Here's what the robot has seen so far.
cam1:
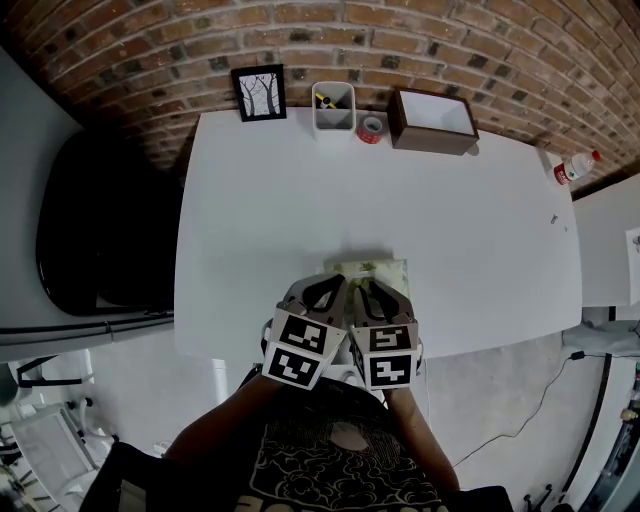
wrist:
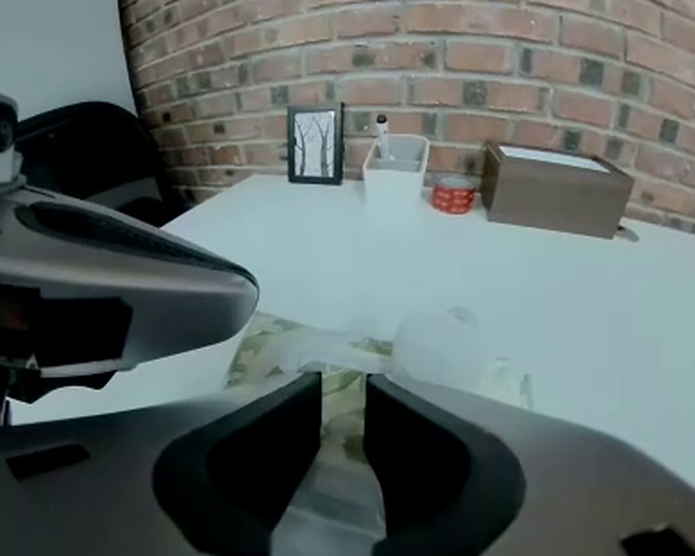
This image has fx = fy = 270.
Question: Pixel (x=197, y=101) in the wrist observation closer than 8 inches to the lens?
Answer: nope

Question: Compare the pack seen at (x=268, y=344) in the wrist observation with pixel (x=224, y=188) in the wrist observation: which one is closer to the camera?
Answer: pack seen at (x=268, y=344) in the wrist observation

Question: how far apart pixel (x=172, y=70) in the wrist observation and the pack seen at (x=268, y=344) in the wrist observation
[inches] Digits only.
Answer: 28.0

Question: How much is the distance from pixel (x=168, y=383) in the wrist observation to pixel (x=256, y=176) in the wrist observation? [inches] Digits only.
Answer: 19.3

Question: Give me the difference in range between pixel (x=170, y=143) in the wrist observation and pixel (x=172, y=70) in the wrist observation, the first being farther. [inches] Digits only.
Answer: 5.4

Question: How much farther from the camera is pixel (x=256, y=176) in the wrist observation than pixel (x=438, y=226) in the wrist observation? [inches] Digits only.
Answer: 8.4

